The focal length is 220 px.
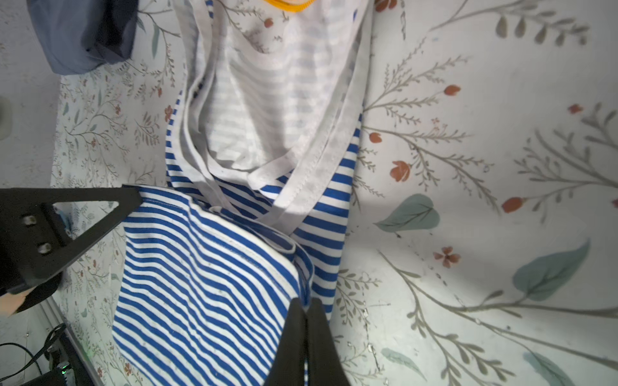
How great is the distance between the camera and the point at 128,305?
0.23 meters

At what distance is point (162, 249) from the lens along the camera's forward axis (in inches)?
8.12

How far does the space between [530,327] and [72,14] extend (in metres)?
0.52

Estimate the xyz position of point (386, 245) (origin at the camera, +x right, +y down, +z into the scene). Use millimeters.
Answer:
(49, 32, 132)

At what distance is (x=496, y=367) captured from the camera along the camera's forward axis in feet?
0.35

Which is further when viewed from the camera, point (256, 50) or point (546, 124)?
point (256, 50)

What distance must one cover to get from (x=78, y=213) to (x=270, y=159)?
43.0cm

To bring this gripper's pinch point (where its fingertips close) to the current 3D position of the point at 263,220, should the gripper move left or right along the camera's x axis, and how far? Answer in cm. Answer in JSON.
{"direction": "left", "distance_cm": 3.3}

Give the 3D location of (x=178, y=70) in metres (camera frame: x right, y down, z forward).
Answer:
(-0.141, -0.122, 0.238)

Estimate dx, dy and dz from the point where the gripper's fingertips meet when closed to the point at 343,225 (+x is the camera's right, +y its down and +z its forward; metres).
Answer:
(0.024, -0.029, 0.046)

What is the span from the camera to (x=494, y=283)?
0.353 ft

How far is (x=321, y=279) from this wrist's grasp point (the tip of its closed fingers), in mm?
52

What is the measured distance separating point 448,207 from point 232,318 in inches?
6.61

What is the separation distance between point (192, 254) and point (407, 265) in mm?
170

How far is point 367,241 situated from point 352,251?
0.039 ft

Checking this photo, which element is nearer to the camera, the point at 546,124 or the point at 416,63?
the point at 546,124

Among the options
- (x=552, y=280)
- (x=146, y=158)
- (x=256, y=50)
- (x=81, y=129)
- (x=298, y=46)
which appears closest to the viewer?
(x=552, y=280)

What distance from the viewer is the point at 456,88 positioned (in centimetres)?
11.6

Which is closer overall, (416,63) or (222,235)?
(416,63)

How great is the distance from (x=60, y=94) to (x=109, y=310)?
41.2 cm

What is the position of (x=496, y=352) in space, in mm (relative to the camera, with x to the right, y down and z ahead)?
(94, 76, 107)

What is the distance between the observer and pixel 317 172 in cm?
14.7

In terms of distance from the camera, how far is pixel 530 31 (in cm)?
10.2

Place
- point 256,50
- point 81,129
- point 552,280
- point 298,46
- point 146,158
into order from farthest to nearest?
point 81,129, point 146,158, point 256,50, point 298,46, point 552,280

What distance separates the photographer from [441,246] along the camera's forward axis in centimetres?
11.9

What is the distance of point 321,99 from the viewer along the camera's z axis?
0.15 m

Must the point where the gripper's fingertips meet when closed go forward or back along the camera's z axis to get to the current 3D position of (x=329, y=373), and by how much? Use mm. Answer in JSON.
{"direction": "back", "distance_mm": 37}
